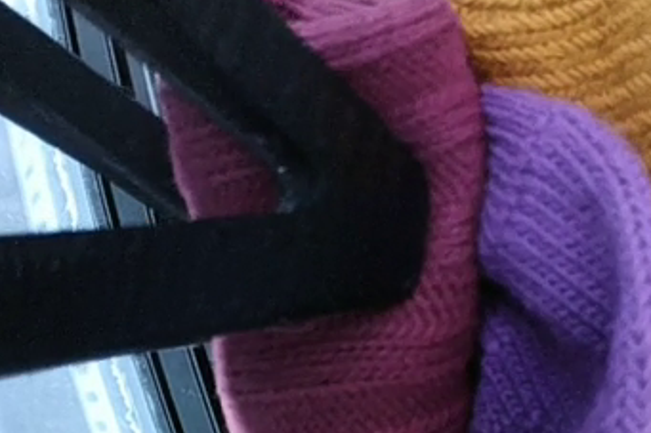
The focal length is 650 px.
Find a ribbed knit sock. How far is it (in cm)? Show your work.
Position in the image: (344, 405)
Endpoints: (267, 331), (472, 346)
Size in the image = √((472 - 267)² + (346 - 331)²) = 206 px
Physical size ≈ 2.3 cm
Distance from the camera = focal length × physical size / size in the image = 650 × 2.3 / 206 = 7.3 cm
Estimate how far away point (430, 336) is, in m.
0.071
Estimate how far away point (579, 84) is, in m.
0.062
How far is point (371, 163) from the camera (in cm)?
6.5
